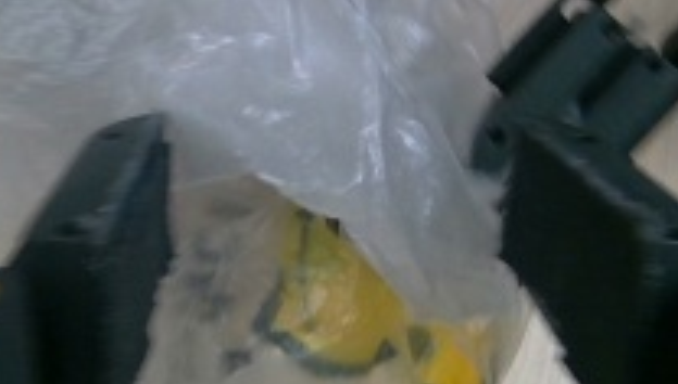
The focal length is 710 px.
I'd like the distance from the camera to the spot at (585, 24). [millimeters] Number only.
133

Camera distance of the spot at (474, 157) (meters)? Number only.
0.139

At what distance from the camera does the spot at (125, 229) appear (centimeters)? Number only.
7.7

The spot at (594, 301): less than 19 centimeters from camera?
yes

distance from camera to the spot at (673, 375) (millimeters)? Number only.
78

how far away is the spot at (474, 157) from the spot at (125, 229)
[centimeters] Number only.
7.9

